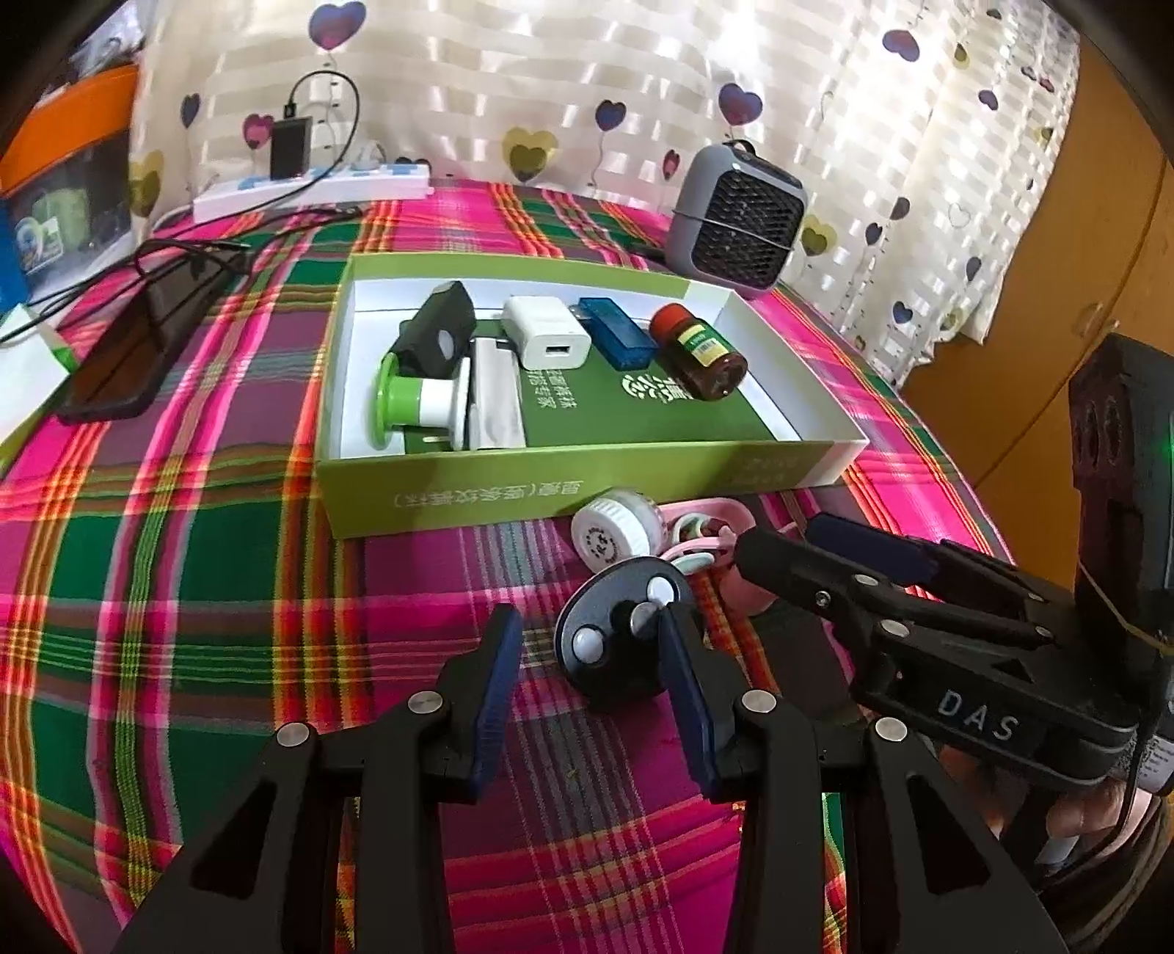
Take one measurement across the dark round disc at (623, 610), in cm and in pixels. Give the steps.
Physical size ≈ 4.4 cm
Edges: (593, 705), (641, 556)
Size in pixels = √((641 − 593)² + (705 − 556)²) = 157 px
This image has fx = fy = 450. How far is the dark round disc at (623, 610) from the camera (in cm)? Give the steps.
Depth = focal length × physical size ÷ size in pixels = 450 × 4.4 ÷ 157 = 12.6 cm
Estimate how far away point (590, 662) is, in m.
0.115
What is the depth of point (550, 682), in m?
0.122
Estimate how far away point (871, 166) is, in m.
0.463
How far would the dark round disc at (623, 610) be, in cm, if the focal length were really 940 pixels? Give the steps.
Depth = focal length × physical size ÷ size in pixels = 940 × 4.4 ÷ 157 = 26.3 cm
